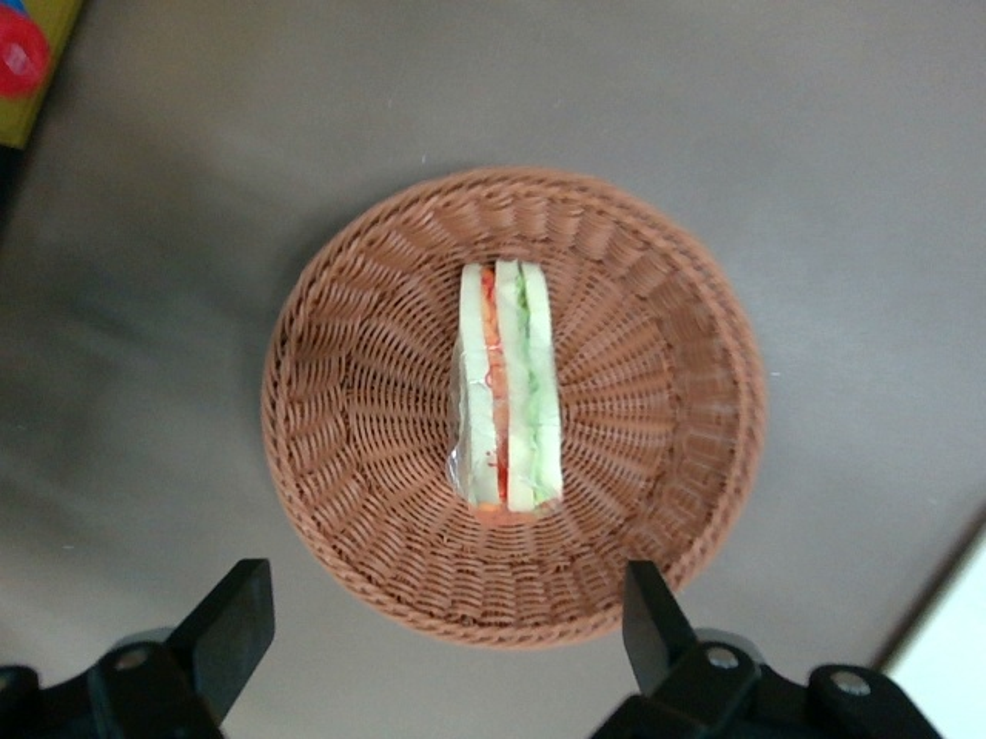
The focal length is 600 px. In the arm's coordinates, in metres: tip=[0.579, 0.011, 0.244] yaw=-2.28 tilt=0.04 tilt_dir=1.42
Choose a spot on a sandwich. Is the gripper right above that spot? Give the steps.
Sandwich: pixel (507, 387)
Spot straight below the gripper: (479, 434)
Offset right in the image ≈ 0.014 m
Offset up in the image ≈ 0.020 m
Image right, in the arm's axes = (cos(yaw), sin(yaw)) = (cos(-2.28), sin(-2.28)) = (-0.651, -0.759)
Image up, in the arm's axes = (-sin(yaw), cos(yaw)) = (0.759, -0.651)
Move = offset right × image right + offset up × image up = 0.014 × (-0.651, -0.759) + 0.020 × (0.759, -0.651) = (0.006, -0.024) m
Goal = tip + move = (0.579, 0.011) + (0.006, -0.024) = (0.585, -0.013) m
Distance to move = √(0.006² + (-0.024)²) = 0.025 m
Lined up (within 0.02 m)? 0.025 ≥ 0.02, so no
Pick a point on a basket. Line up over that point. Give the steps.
Basket: pixel (332, 464)
Spot straight below the gripper: (479, 434)
Offset right in the image ≈ -0.102 m
Offset up in the image ≈ -0.044 m
Image right, in the arm's axes = (cos(yaw), sin(yaw)) = (cos(-2.28), sin(-2.28)) = (-0.651, -0.759)
Image up, in the arm's axes = (-sin(yaw), cos(yaw)) = (0.759, -0.651)
Move = offset right × image right + offset up × image up = -0.102 × (-0.651, -0.759) + (-0.044) × (0.759, -0.651) = (0.033, 0.106) m
Goal = tip + move = (0.579, 0.011) + (0.033, 0.106) = (0.612, 0.117) m
Distance to move = √(0.033² + 0.106²) = 0.111 m
Lined up before moving (within 0.02 m)? 0.111 ≥ 0.02, so no
